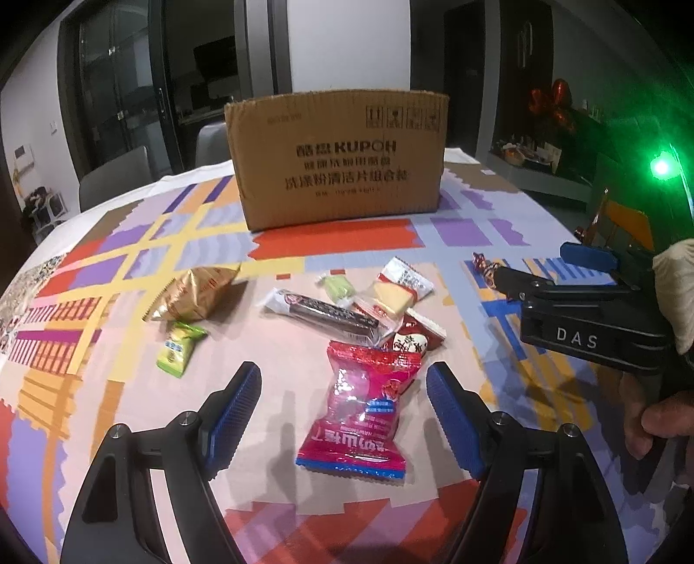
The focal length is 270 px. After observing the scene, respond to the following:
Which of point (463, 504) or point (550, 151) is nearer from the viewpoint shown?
point (463, 504)

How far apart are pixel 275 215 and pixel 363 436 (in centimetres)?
24.7

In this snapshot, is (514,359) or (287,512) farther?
(514,359)

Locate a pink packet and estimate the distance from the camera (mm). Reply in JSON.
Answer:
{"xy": [362, 411], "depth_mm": 130}

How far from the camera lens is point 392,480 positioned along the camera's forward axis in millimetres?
121

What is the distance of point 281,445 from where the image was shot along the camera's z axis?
0.137 metres

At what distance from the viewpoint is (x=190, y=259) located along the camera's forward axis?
0.898ft

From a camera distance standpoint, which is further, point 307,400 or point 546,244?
point 546,244

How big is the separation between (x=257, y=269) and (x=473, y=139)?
2.947 meters

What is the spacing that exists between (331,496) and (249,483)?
4.8 centimetres

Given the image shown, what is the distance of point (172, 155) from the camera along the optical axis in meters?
1.202

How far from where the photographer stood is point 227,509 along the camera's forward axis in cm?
10.5

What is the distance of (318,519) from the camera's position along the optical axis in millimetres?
106

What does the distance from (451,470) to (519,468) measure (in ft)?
0.291

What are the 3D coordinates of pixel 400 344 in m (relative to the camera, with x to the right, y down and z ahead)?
(0.036, 0.031, 0.165)

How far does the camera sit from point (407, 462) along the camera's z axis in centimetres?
12.8

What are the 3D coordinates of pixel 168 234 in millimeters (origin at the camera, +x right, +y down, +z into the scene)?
(-258, -90, 325)

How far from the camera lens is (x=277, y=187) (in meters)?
0.263
